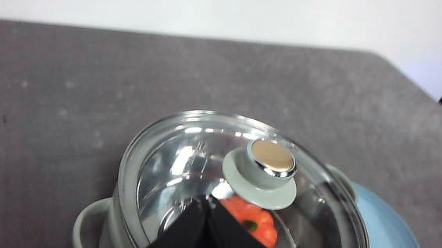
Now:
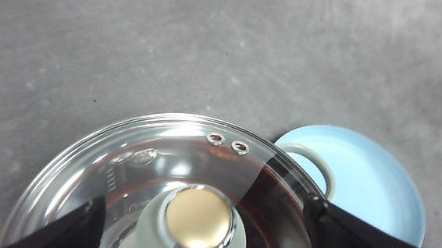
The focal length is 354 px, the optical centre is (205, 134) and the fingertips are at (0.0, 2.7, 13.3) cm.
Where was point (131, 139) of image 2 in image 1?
[215, 128]
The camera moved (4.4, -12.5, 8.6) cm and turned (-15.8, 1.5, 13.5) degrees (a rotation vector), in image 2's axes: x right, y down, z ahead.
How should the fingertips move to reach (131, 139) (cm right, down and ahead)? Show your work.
Same point in image 1: (215, 128)
Lens distortion: small
Corrected for the turn = (215, 128) rotated by (15.8, -1.5, -13.5) degrees = (192, 27)
Disparity in y = 27 − 139 = -112 px
Pixels from centre = 27 − 134 = -107 px
Depth = (focal length × move down − pixels from centre × move ahead) ÷ disparity = (354 × (-12.5) − (-107) × 8.6) ÷ (-112) = (-4425 − (-920.2)) ÷ (-112) = -3504.8 ÷ (-112) = 31.3 cm
Right of the camera = (x − centre x) × depth ÷ focal length = (131 − 205) × 31.3 ÷ 354 = -6.5 cm
Down from the camera = (y − centre y) × depth ÷ focal length = (139 − 134) × 31.3 ÷ 354 = 0.4 cm
From the fingertips = (right, down, depth) − fingertips = (-6.5, 0.4, 31.3) − (0.0, 2.7, 13.3) = (-6.5, -2.3, 18.0) cm
Would the fingertips close on that exact spot? no
